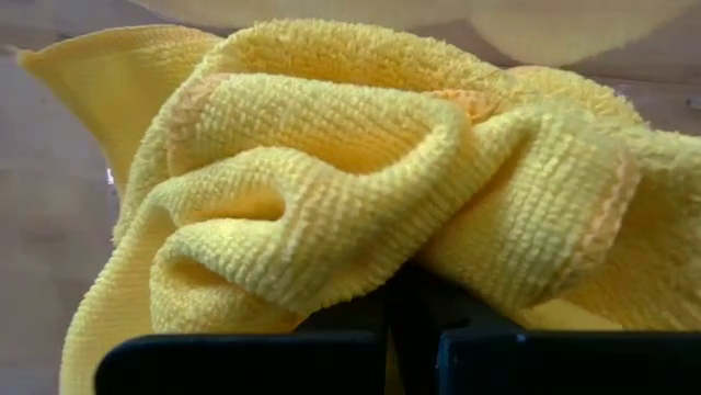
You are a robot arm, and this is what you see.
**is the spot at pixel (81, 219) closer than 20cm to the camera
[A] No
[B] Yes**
B

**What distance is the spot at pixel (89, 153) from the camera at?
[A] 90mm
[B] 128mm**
B

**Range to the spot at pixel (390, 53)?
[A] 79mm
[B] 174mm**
A

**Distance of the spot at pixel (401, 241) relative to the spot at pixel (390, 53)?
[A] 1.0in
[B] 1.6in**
B

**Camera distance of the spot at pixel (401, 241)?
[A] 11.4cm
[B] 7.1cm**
B

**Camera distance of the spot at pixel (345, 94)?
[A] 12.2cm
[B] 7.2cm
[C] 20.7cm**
B

